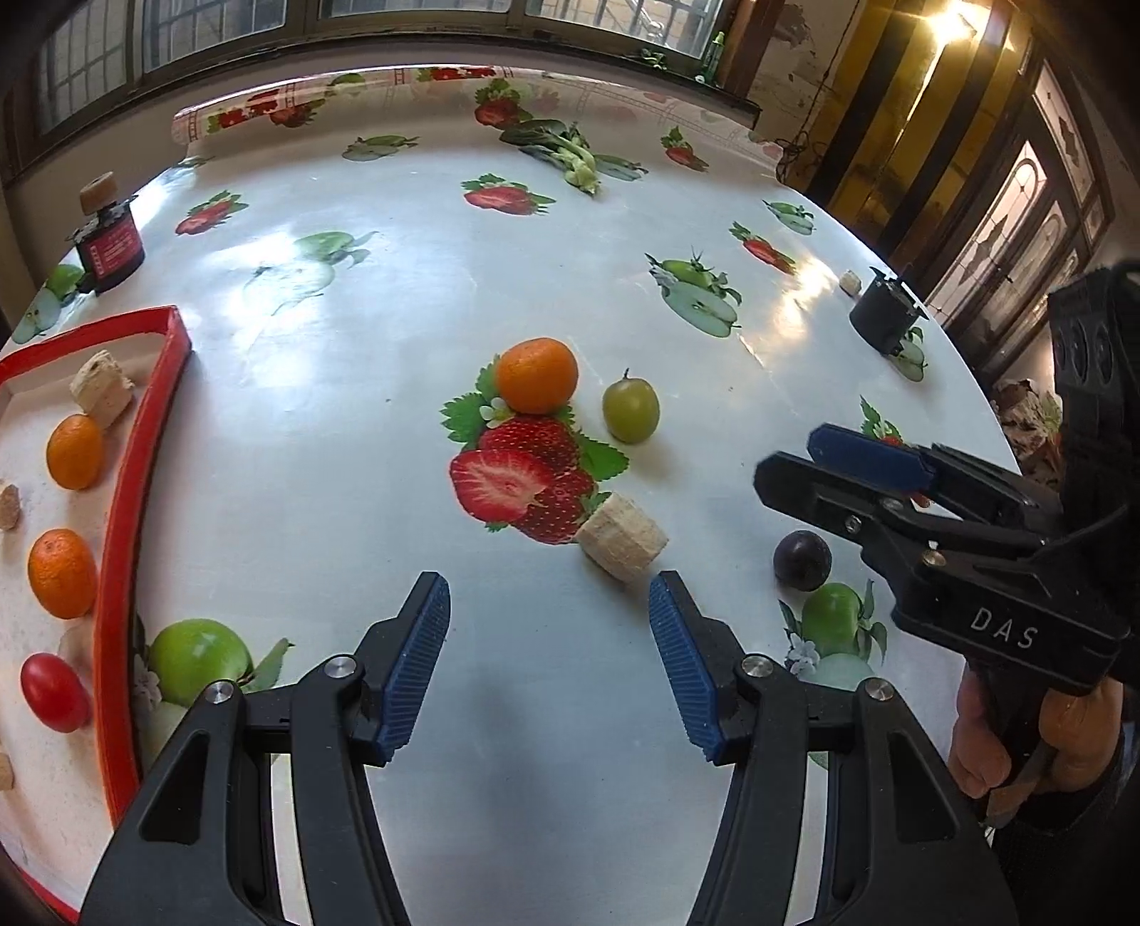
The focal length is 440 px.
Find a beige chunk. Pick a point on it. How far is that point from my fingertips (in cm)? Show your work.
Where the fingertips would meet: pixel (546, 581), depth: about 13.1 cm
Beige chunk: pixel (620, 540), depth: about 14.4 cm
Ahead = object depth - fingertip depth = 14.4 - 13.1 = 1.3 cm
Right of the fingertips: about 2.5 cm
Down from the fingertips: about -1.0 cm
Total distance = sqrt(ahead^2 + right^2 + down^2) = sqrt(1.3^2 + 2.5^2 + (-1.0)^2) = 3.0 cm
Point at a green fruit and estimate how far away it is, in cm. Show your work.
Location: (630, 409)
Opposite edges: (608, 387), (653, 433)
Size in the image = sqrt((653 - 608)^2 + (433 - 387)^2) = 64 px
Real size: about 2.8 cm
Distance = focal length * real size / size in the image = 440 * 2.8 / 64 = 19.2 cm
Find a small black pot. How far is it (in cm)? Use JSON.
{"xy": [883, 315], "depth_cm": 29.9}
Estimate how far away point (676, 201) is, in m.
0.38
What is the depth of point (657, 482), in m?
0.19
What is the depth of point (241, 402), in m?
0.17
